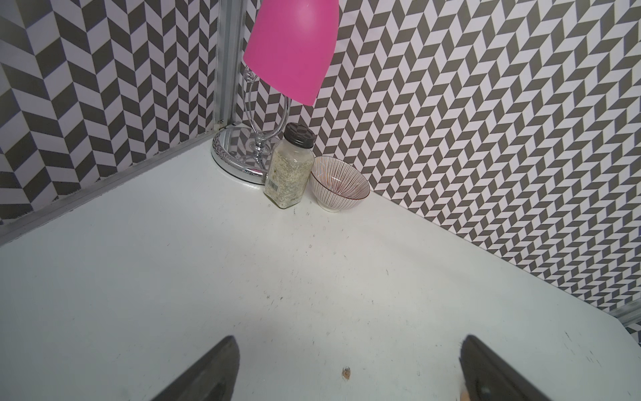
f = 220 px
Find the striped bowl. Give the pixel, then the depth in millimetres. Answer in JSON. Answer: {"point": [338, 184], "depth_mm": 442}
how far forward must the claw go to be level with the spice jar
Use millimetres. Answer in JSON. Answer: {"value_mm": 257}
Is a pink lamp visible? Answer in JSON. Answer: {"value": true}
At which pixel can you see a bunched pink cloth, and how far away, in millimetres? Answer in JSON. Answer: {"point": null, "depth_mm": null}
